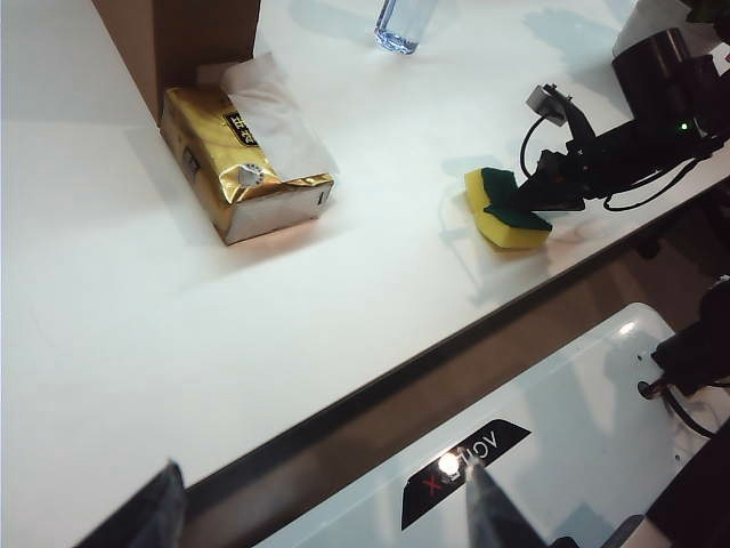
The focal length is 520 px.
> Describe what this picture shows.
A black robot arm reaches down to a yellow and green sponge on a white table, with an open gold pack of tissues, a brown box and part of a clear bottle nearby.
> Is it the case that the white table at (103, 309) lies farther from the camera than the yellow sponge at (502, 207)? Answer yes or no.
no
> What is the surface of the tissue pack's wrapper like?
The wrapper is shiny and gold, with dark printed labels on it.
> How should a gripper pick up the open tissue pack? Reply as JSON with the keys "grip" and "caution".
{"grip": "hold it gently by the sides of the wrapper", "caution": "avoid squeezing hard or pulling on the loose tissue"}
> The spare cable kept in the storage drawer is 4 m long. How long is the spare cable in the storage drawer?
4 m
